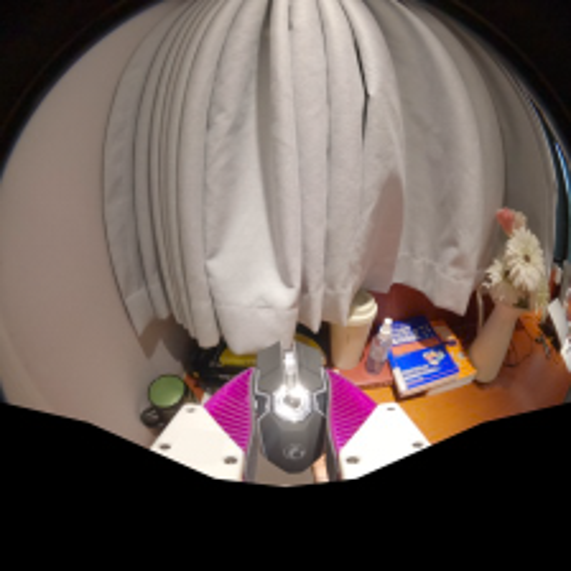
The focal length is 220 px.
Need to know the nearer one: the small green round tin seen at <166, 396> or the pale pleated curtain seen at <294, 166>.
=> the pale pleated curtain
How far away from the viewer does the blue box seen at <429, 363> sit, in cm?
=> 38.1 centimeters
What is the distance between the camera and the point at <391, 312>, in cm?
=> 51.9 centimeters
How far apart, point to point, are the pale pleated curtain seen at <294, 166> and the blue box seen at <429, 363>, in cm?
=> 44.9 centimeters
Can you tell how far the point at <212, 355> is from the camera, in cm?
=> 44.6 centimeters
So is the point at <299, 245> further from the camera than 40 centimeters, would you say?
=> no
